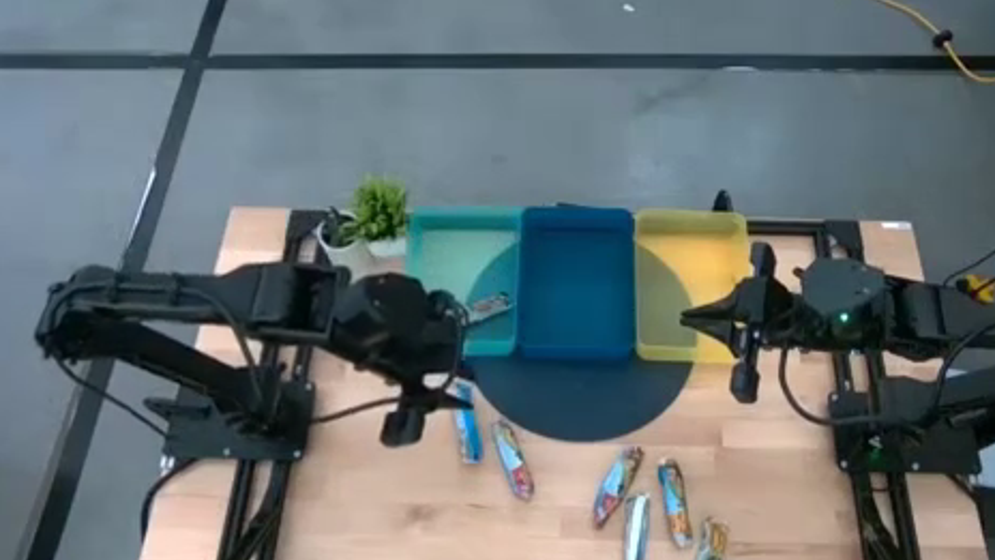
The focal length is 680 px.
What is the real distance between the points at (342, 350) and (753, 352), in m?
0.442
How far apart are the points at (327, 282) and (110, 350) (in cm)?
27.9
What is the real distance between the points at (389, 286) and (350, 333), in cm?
6.3
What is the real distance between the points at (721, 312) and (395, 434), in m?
0.394
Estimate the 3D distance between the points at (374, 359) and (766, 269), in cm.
44.2
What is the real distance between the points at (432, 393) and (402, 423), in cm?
5.2
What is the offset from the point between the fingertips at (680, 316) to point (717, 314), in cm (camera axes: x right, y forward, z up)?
4.1, -1.4, 0.2
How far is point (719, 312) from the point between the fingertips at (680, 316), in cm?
4.7
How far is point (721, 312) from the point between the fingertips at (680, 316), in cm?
4.9
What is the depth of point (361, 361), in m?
0.706
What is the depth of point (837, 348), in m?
0.726
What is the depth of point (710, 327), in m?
0.788
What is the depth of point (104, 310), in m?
0.652
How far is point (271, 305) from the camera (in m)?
0.630
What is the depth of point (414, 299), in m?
0.653
